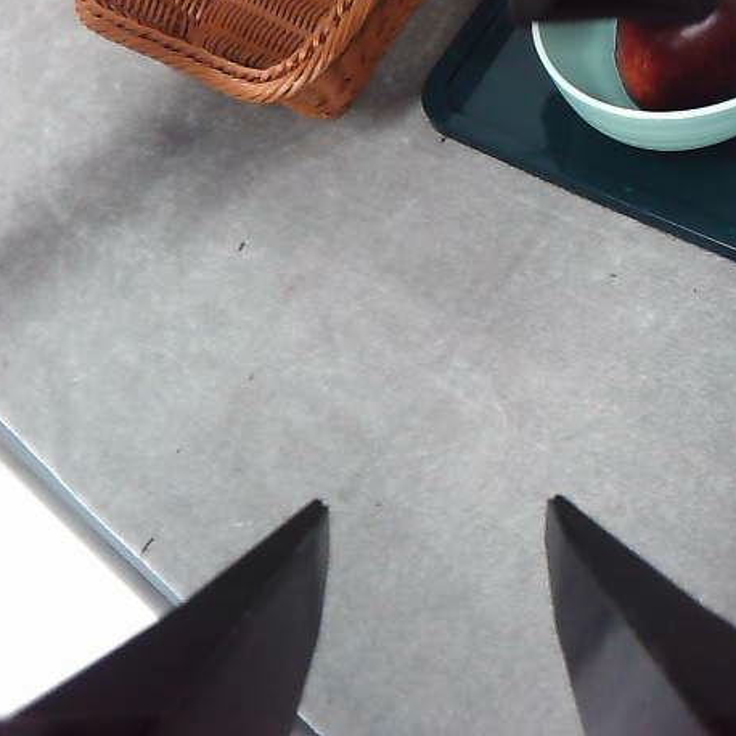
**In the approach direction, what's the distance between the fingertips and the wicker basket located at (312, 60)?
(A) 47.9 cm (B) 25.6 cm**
(B)

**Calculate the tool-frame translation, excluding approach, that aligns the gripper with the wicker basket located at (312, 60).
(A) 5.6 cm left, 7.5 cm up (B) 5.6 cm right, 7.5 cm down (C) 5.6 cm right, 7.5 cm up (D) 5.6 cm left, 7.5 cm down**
(A)

